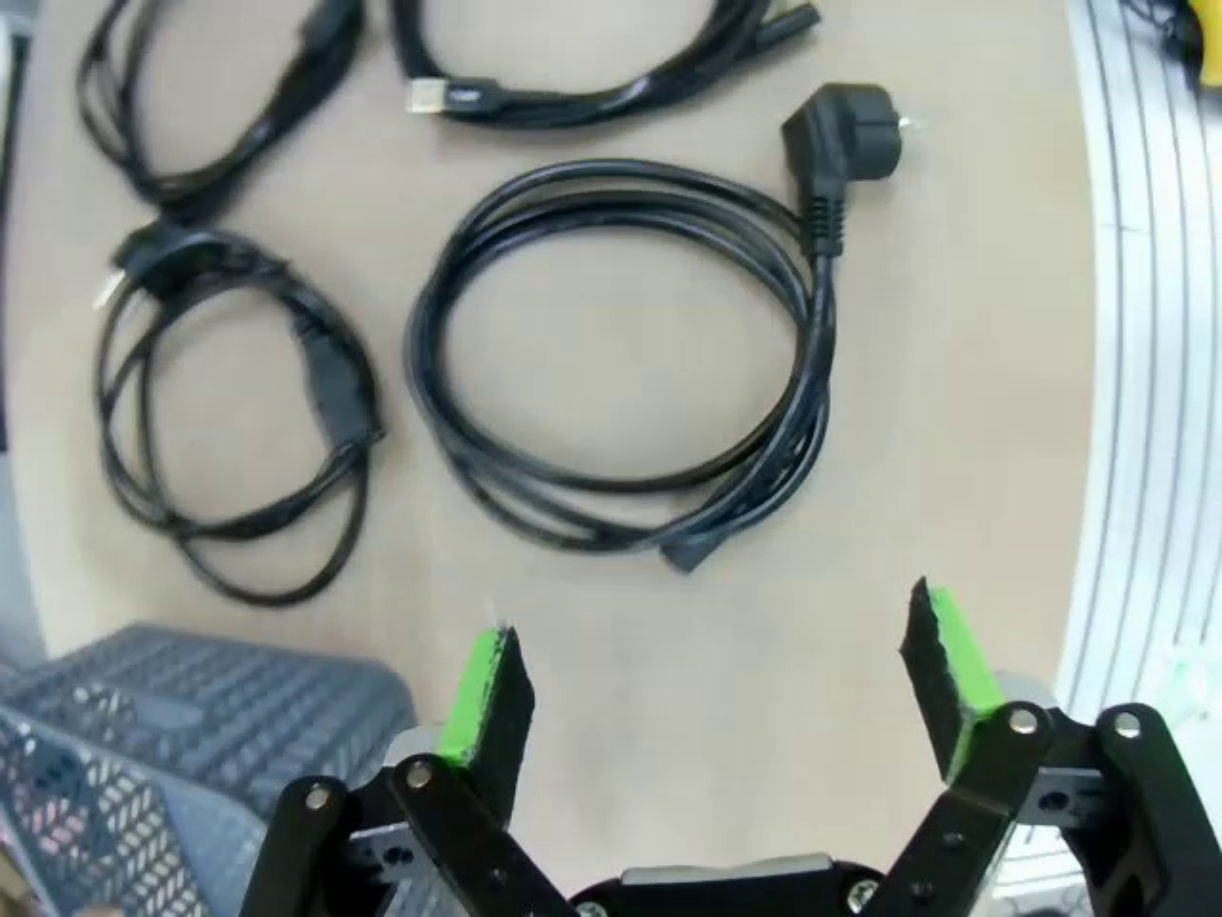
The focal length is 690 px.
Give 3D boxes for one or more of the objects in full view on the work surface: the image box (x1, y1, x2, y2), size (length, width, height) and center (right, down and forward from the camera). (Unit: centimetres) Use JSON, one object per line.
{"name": "black USB cable", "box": [405, 84, 901, 571], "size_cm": [19.6, 15.4, 3.5], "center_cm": [1.8, -4.0, 24.5]}
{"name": "black power cable", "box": [94, 222, 384, 608], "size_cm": [19.4, 16.1, 3.8], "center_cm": [-18.9, -2.1, 27.7]}

